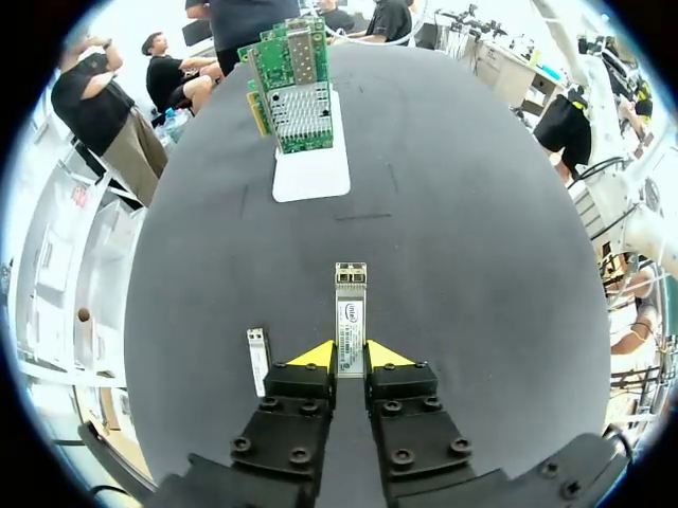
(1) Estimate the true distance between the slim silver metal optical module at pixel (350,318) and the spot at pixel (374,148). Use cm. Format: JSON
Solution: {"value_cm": 21.3}
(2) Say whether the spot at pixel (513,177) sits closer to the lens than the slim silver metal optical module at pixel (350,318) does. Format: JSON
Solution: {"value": false}
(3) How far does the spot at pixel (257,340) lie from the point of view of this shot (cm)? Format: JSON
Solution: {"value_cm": 15.8}
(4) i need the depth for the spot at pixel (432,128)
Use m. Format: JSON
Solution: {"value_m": 0.264}
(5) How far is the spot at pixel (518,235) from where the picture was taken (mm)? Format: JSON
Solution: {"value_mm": 199}
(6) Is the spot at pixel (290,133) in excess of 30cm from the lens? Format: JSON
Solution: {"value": false}
